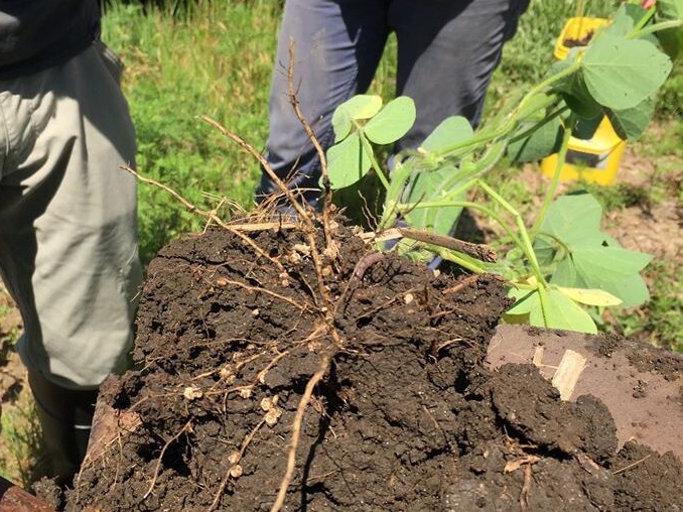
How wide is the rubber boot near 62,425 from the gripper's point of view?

0.11 metres

